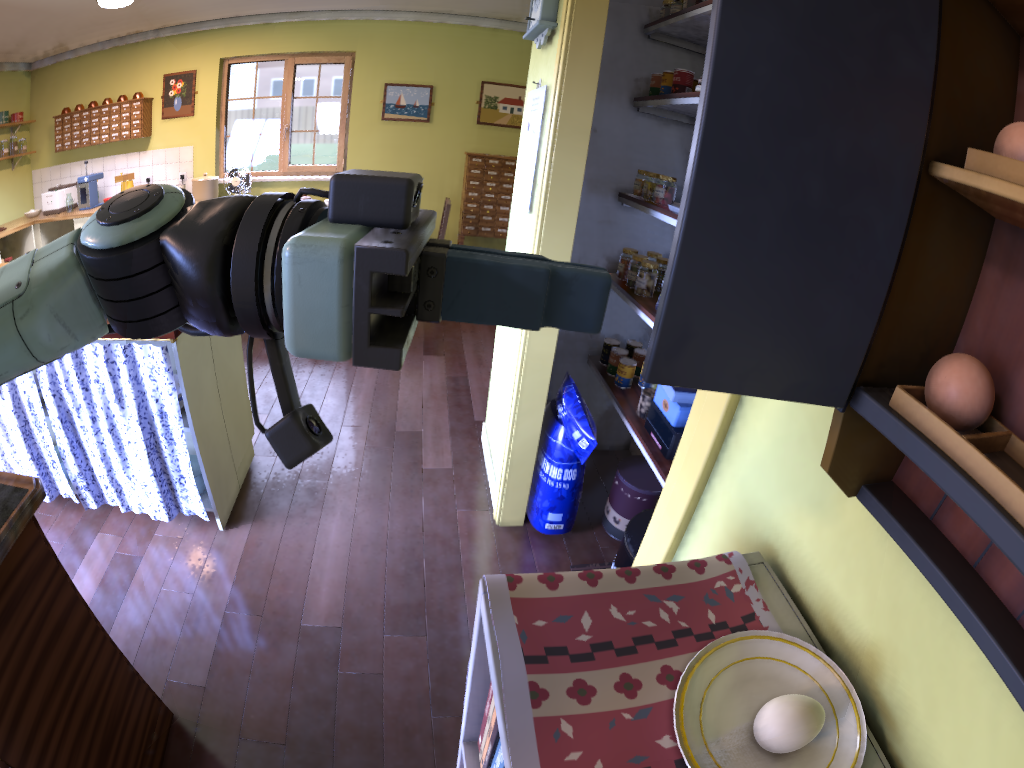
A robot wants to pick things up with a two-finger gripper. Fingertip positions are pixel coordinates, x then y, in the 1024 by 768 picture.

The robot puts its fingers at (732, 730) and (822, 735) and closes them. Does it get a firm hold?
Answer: Yes

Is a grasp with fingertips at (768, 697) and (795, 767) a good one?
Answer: Yes

